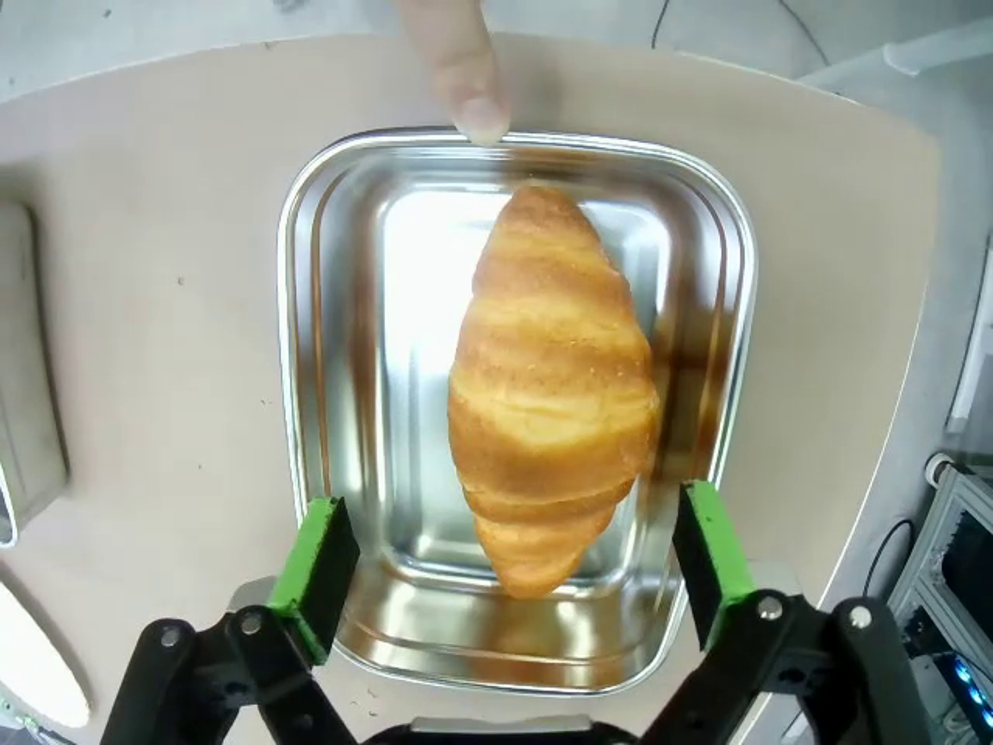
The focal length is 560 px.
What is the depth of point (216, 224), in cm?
19.4
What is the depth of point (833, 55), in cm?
84.1
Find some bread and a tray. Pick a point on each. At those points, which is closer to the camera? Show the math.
Bread: at (553, 399), depth ~ 15.3 cm
Tray: at (391, 210), depth ~ 18.0 cm
Compare the depths: 15.3 < 18.0
Closer: bread
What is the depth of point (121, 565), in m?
0.264
